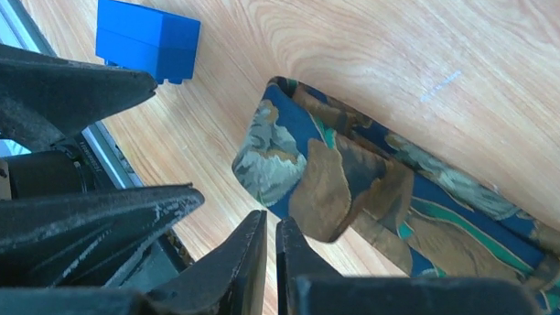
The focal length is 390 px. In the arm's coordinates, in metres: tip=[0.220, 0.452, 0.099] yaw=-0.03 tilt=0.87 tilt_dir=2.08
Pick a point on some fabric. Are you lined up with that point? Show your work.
Fabric: at (334, 172)
Spot straight below the gripper: (308, 203)
Gap right in the image ≈ 0.011 m
Gap up in the image ≈ 0.014 m
Image right, in the arm's axes = (cos(yaw), sin(yaw)) = (cos(-0.03), sin(-0.03)) = (1.000, -0.030)
Image up, in the arm's axes = (-sin(yaw), cos(yaw)) = (0.030, 1.000)
Move = gap right × image right + gap up × image up = 0.011 × (1.000, -0.030) + 0.014 × (0.030, 1.000) = (0.011, 0.014) m
New position = tip + move = (0.220, 0.452) + (0.011, 0.014) = (0.231, 0.466) m
Length of the move = √(0.011² + 0.014²) = 0.018 m
Lined up (within 0.02 m)? 0.018 < 0.02, so yes
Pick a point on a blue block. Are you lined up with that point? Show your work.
Blue block: at (145, 37)
Spot straight below the gripper: (308, 203)
Gap right in the image ≈ -0.124 m
Gap up in the image ≈ 0.086 m
Image right, in the arm's axes = (cos(yaw), sin(yaw)) = (cos(-0.03), sin(-0.03)) = (1.000, -0.030)
Image up, in the arm's axes = (-sin(yaw), cos(yaw)) = (0.030, 1.000)
Move = gap right × image right + gap up × image up = -0.124 × (1.000, -0.030) + 0.086 × (0.030, 1.000) = (-0.121, 0.090) m
New position = tip + move = (0.220, 0.452) + (-0.121, 0.090) = (0.099, 0.542) m
Length of the move = √((-0.121)² + 0.090²) = 0.151 m
Lined up (within 0.02 m)? 0.151 ≥ 0.02, so no
